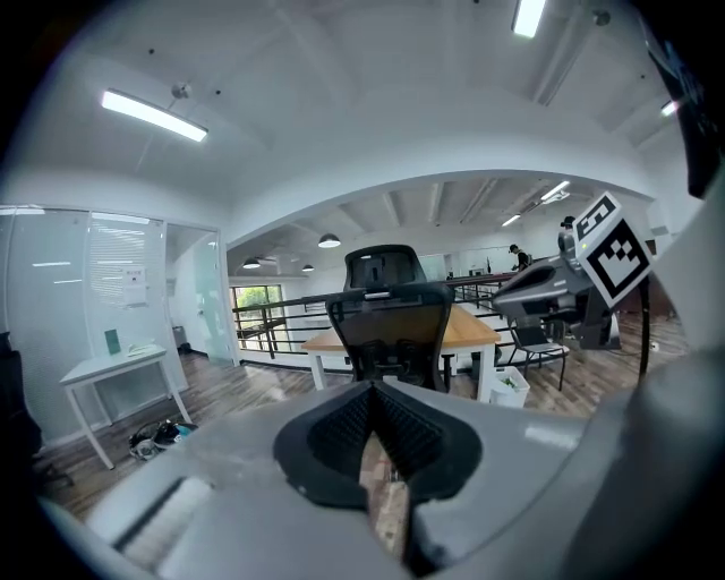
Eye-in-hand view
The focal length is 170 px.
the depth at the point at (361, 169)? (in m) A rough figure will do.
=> 1.7 metres.
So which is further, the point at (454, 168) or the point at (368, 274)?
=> The point at (454, 168).
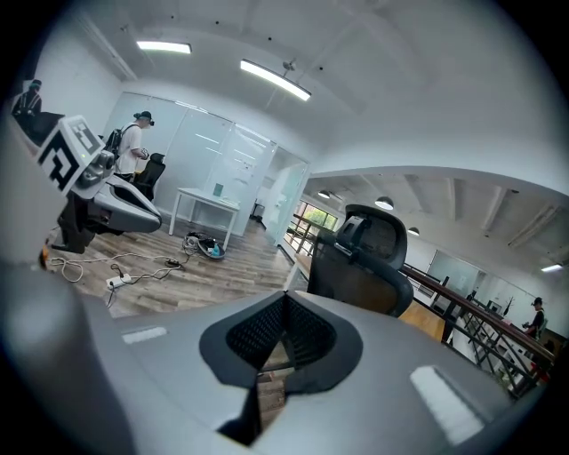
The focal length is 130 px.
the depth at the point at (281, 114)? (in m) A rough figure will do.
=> 2.7 metres.
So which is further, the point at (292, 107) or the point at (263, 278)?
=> The point at (292, 107).
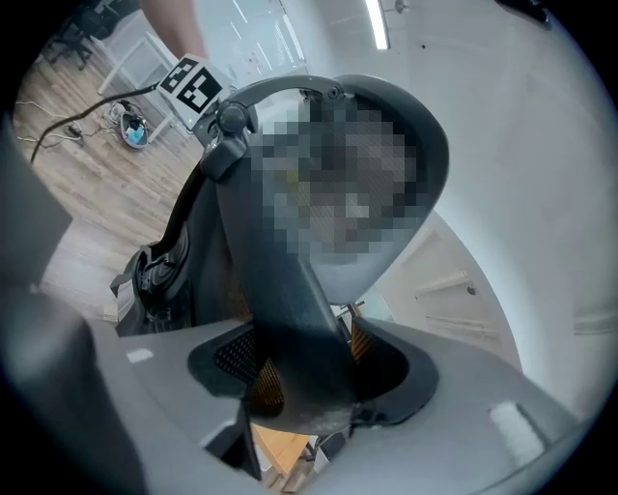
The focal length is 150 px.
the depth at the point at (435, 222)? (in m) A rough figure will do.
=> 1.2 metres.
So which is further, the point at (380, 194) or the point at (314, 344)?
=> The point at (380, 194).
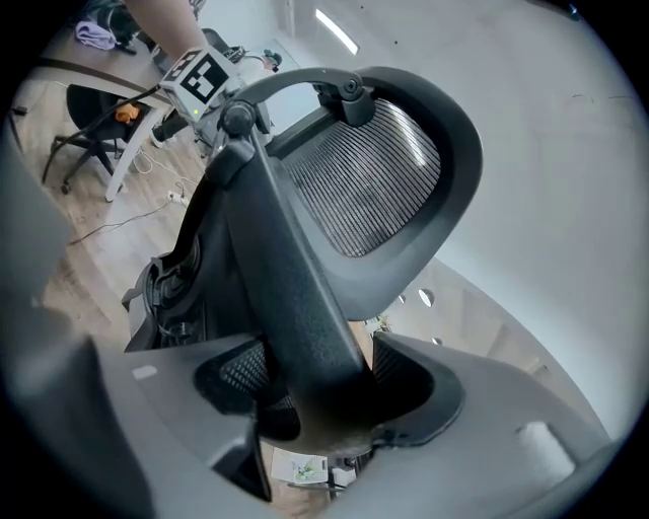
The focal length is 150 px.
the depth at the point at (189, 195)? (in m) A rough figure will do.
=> 1.2 metres.
